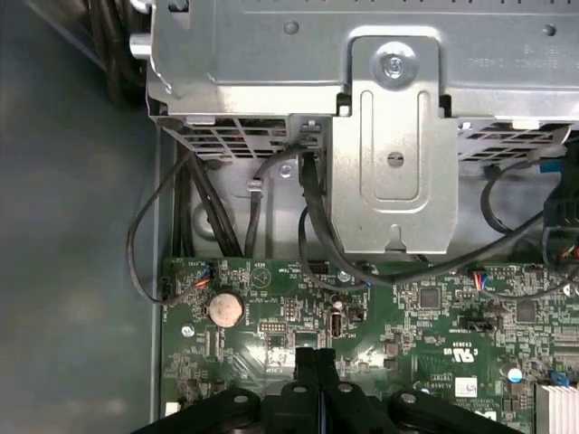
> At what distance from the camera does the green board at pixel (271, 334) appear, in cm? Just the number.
21.6
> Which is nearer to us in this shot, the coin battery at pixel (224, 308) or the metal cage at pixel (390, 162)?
metal cage
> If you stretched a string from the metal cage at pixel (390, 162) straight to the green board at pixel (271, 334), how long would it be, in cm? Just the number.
13.1
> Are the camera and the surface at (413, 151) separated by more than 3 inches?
Yes.
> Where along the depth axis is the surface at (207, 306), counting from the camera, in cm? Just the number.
21.3
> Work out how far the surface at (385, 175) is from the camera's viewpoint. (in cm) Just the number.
13.6
